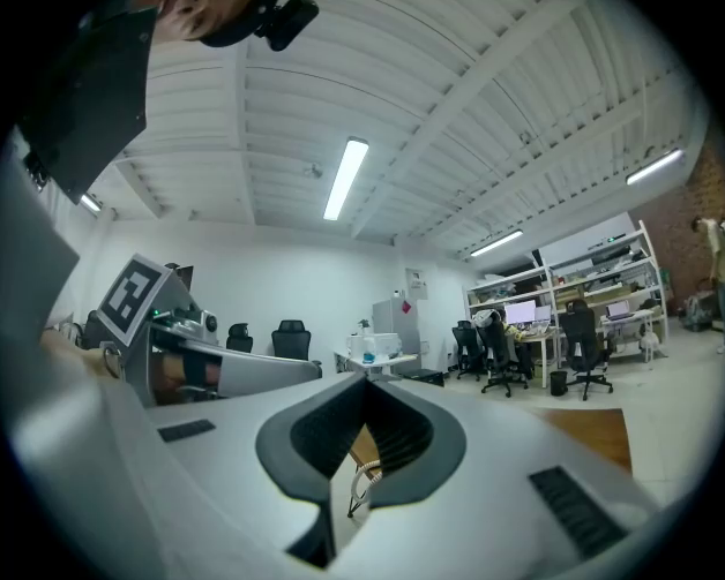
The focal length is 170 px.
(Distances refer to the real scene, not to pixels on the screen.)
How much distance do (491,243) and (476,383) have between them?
262.3 cm

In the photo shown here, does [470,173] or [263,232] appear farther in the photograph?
[263,232]

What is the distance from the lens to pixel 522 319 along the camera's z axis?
232.9 centimetres

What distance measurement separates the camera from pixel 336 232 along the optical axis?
303.0 centimetres

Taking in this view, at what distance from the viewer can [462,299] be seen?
3913 mm

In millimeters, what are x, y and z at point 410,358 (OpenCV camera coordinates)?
(500, 716, 1717)

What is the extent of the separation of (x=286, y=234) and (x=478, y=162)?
2.963 metres

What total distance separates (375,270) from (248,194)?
91.05 inches

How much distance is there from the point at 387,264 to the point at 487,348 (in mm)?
2207

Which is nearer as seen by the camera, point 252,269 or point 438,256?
point 252,269

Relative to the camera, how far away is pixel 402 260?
126.85 inches

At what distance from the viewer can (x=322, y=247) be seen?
9.376 feet

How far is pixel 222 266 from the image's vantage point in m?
2.198

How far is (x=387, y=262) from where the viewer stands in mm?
3275

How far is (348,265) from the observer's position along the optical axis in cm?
295.0

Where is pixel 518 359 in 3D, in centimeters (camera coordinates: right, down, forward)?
(204.9, 92.2, 172.6)
